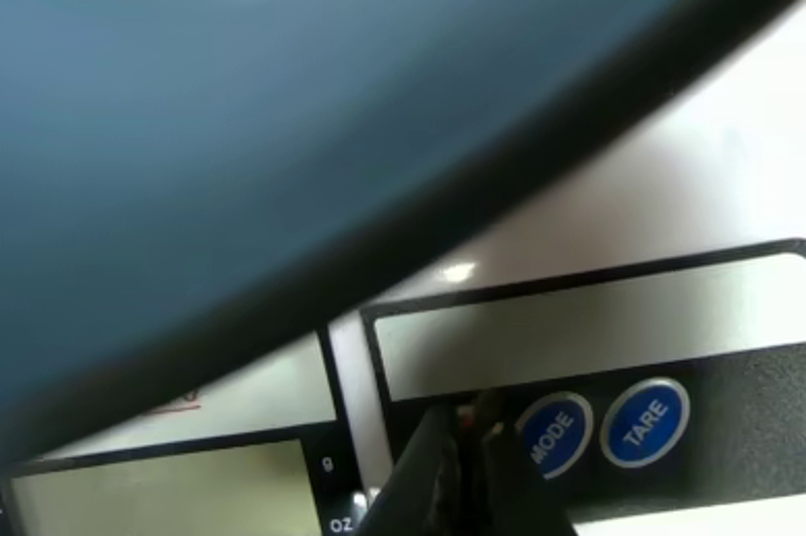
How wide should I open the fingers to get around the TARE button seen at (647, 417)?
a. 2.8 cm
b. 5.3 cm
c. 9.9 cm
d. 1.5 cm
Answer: d.
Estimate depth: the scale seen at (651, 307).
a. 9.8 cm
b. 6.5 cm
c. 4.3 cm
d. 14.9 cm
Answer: a.
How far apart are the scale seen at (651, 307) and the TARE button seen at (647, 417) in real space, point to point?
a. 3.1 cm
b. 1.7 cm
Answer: b.
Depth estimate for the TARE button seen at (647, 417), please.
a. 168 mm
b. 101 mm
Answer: b.
